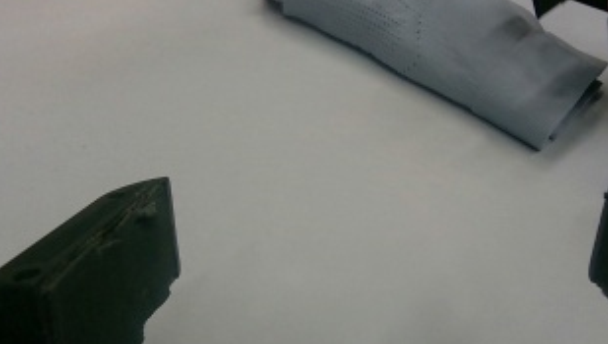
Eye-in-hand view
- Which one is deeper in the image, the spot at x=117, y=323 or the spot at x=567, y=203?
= spot at x=567, y=203
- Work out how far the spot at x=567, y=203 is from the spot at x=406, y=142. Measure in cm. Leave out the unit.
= 9.9
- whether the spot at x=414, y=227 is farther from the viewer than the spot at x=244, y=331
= yep
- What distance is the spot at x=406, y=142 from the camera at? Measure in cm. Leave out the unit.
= 26.0
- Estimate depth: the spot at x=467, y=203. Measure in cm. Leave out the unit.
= 22.4
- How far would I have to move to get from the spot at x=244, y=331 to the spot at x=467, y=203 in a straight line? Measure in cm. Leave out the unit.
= 13.3
